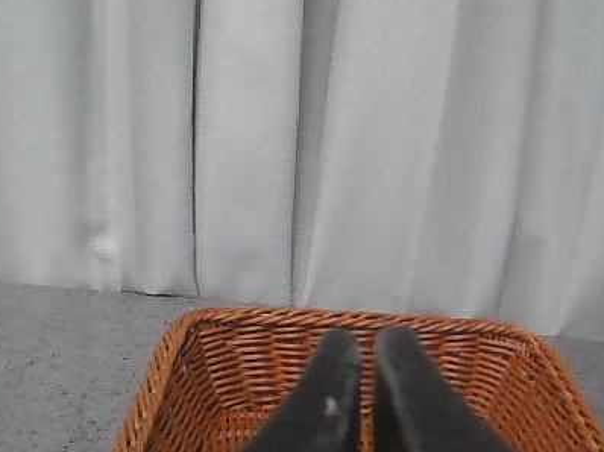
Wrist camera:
Input: Find the distance between the spot at [144, 204] and the camera. A rough figure will do. Spell it out.
Output: Twenty-five inches
Input: Find the distance between the spot at [157, 313] and the camera. A rough figure will do. Spell it out.
Output: Twenty-five inches
Input: Find the distance between the spot at [466, 384] and the camera. A rough figure will do. Spell it out.
Output: Twenty inches
Input: Find the distance between the spot at [284, 119] and the camera. A rough figure will do. Spell it out.
Output: Twenty-three inches
Input: Find the distance between the spot at [581, 153] and the camera. A rough figure will do. Spell it out.
Output: Twenty-four inches
Input: Find the distance between the spot at [478, 325] and the camera. A rough figure will do. Spell it out.
Output: Nineteen inches
Input: How far is the spot at [340, 323] from me, looking through this camera? A rough figure will do. Spell it out.
Output: Nineteen inches
Input: Find the real distance, not the image one, between the spot at [581, 153] and the spot at [466, 384]. A rough figure will do. Spell it out.
Output: Nine inches
